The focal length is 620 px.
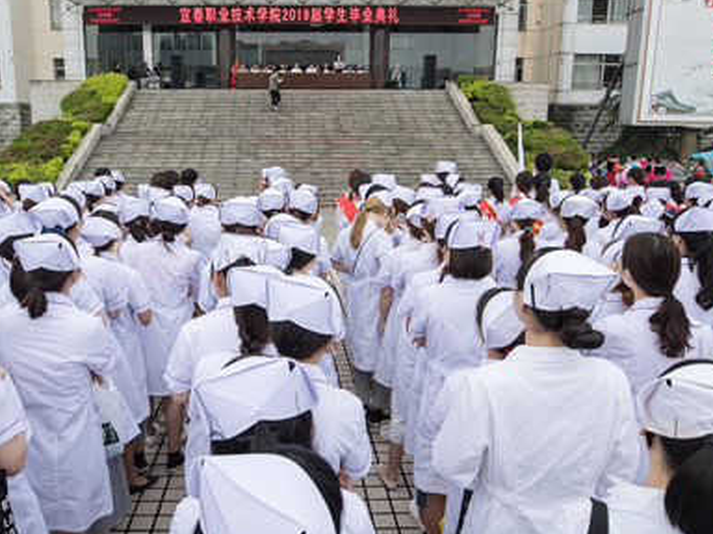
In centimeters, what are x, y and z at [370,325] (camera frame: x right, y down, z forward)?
(11, 51, 548)

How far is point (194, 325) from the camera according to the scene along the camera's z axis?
3039 mm

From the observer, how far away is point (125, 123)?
63.2ft

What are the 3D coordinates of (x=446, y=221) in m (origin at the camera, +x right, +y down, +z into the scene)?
(0.57, -0.30, 4.03)

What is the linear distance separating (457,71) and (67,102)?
16286 mm

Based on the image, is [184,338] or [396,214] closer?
[184,338]

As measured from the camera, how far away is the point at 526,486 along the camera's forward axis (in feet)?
7.70

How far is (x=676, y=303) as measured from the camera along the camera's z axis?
309cm

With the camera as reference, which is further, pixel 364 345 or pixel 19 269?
pixel 364 345

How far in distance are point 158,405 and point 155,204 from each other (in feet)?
6.02

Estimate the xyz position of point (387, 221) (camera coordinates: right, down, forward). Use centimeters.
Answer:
(27, -42, 562)

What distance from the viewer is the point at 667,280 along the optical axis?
3.11m

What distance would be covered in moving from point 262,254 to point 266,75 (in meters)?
21.6

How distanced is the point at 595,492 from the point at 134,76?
87.4 ft

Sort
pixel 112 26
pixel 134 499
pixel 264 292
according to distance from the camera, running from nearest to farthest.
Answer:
pixel 264 292
pixel 134 499
pixel 112 26

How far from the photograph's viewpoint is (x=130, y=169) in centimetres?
1643

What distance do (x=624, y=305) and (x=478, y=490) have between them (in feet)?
5.76

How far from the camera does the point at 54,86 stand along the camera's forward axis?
21366 millimetres

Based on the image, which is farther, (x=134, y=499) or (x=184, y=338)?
(x=134, y=499)

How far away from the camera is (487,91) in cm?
2108

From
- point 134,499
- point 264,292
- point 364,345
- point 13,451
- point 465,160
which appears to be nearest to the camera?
point 13,451

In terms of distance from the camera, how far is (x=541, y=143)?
1792 cm

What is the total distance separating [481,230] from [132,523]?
2823 millimetres
